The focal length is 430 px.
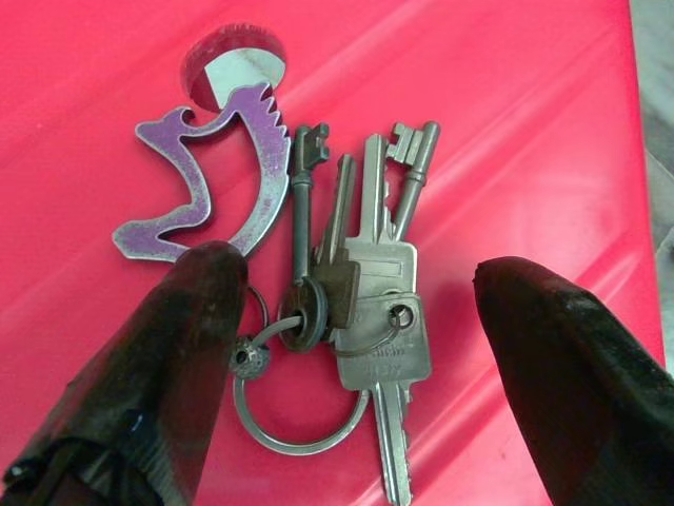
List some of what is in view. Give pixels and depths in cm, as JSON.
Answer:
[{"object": "purple cut-out tag", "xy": [210, 178], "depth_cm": 11.9}]

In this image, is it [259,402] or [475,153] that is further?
[475,153]

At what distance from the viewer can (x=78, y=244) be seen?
0.366ft

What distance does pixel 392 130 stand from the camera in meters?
0.124

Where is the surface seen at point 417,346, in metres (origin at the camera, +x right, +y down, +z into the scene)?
(0.019, 0.023, 0.101)

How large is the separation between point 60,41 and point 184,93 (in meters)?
0.038

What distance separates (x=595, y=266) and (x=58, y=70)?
0.161 meters

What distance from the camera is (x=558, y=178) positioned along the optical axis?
0.129m

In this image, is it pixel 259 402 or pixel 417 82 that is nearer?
pixel 259 402

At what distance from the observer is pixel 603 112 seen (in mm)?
130

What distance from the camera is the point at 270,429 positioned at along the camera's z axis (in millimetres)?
101

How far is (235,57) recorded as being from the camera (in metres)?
0.124

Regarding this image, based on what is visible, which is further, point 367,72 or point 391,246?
point 367,72

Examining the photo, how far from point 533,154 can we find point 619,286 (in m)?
0.045

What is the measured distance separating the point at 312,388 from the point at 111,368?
2.19 inches

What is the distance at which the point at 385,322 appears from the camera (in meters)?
0.101

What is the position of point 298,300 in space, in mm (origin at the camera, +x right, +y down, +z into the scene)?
(-9, 12, 101)

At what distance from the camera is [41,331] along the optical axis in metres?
0.106
